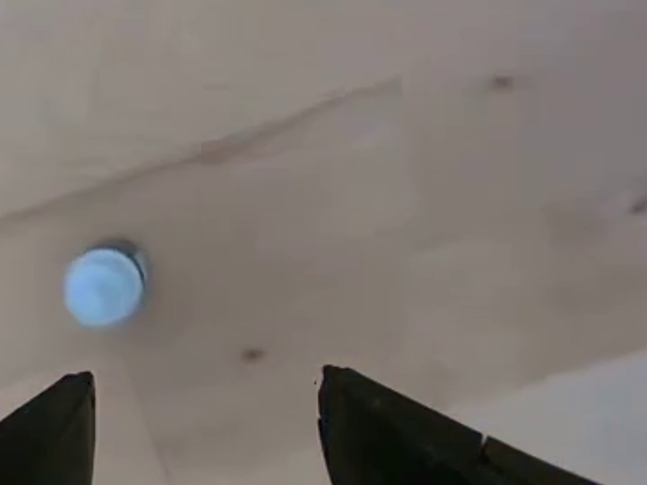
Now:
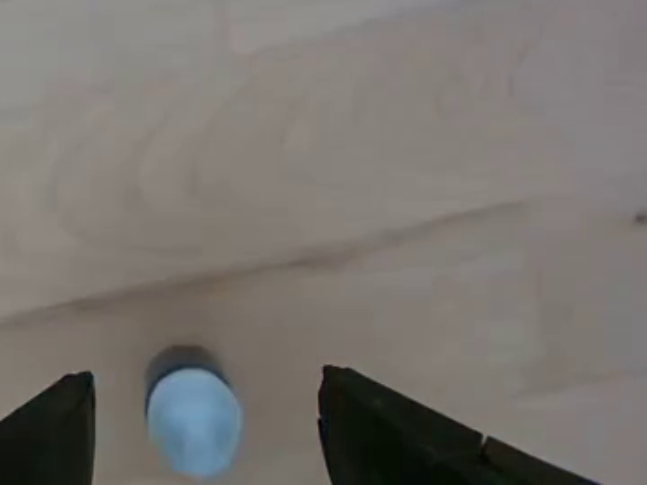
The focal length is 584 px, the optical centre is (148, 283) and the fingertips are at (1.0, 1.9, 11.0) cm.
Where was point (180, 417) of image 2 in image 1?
[83, 283]
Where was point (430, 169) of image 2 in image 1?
[307, 59]
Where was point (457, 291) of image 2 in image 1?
[341, 166]
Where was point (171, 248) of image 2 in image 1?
[89, 157]
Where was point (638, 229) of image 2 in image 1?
[496, 93]
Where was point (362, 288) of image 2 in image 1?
[257, 172]
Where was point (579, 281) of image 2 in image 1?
[447, 146]
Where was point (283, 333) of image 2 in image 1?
[193, 219]
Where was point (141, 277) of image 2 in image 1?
[66, 185]
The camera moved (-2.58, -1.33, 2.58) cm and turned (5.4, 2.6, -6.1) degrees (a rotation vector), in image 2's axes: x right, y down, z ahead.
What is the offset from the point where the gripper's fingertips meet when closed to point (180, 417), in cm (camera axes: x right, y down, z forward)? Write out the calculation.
In image 1: (83, 283)
Lens distortion: small
With the camera's turn undone = (83, 283) rotated by (-5.4, -2.6, 6.1) degrees = (53, 330)
Shift in x = 53 - 180 = -127 px
Pixels from centre = 53 - 148 = -95 px
Depth = (focal length * move right - pixels from centre * move ahead) / shift = (584 * (-2.58) - (-95) * 2.58) / (-127) = (-1506.72 - (-245.1)) / (-127) = -1261.62 / (-127) = 9.9 cm
Right of the camera = (x - centre x) * depth / focal length = (180 - 148) * 9.9 / 584 = 0.5 cm
Down from the camera = (y - centre y) * depth / focal length = (417 - 283) * 9.9 / 584 = 2.3 cm
Offset = (right, down, depth) - fingertips = (0.5, 2.3, 9.9) - (1.0, 1.9, 11.0) = (-0.5, 0.4, -1.1) cm
Between the fingers? yes
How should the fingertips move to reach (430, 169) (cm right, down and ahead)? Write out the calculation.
In image 1: (307, 59)
Lens distortion: small
With the camera's turn undone = (307, 59) rotated by (-5.4, -2.6, 6.1) degrees = (294, 138)
Shift in x = 294 - 430 = -136 px
Pixels from centre = 294 - 148 = 146 px
Depth = (focal length * move right - pixels from centre * move ahead) / shift = (584 * (-2.58) - 146 * 2.58) / (-136) = (-1506.72 - 376.68) / (-136) = -1883.4 / (-136) = 13.8 cm
Right of the camera = (x - centre x) * depth / focal length = (430 - 148) * 13.8 / 584 = 6.7 cm
Down from the camera = (y - centre y) * depth / focal length = (169 - 283) * 13.8 / 584 = -2.7 cm
Offset = (right, down, depth) - fingertips = (6.7, -2.7, 13.8) - (1.0, 1.9, 11.0) = (5.7, -4.6, 2.8) cm
Between the fingers? no
